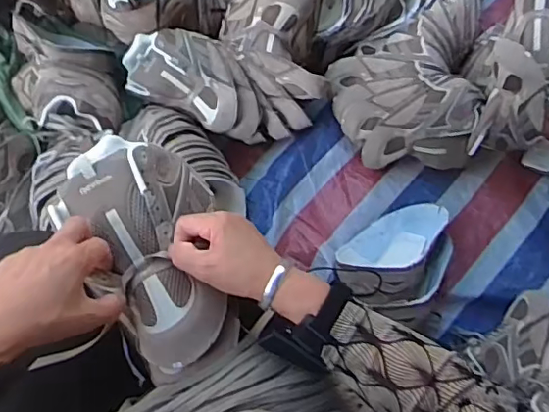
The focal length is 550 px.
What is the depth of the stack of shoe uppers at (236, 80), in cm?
100.2
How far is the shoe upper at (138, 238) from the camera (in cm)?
52.7
